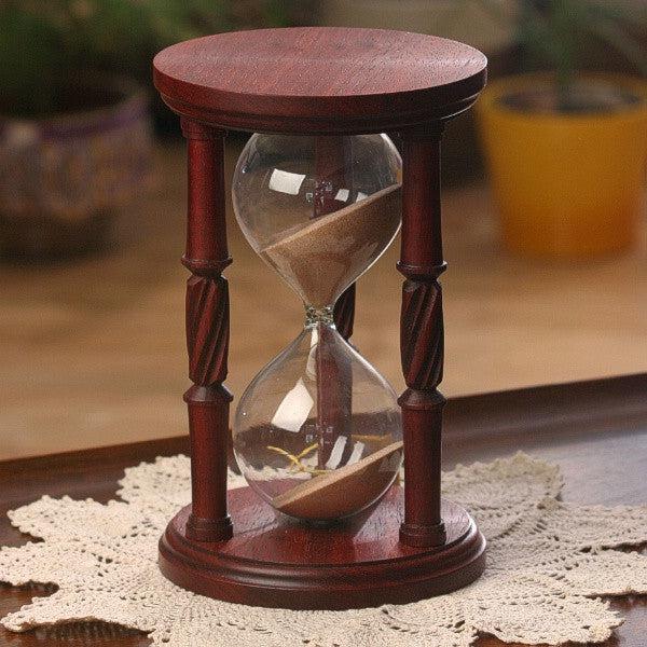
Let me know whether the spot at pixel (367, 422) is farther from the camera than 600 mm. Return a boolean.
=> true
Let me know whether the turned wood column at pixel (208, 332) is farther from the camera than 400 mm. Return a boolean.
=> true
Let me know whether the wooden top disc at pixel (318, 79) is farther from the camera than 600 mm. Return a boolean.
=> true
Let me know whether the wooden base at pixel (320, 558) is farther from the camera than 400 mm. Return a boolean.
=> true
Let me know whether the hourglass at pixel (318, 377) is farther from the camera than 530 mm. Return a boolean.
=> true
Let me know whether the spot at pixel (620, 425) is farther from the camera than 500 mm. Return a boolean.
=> true
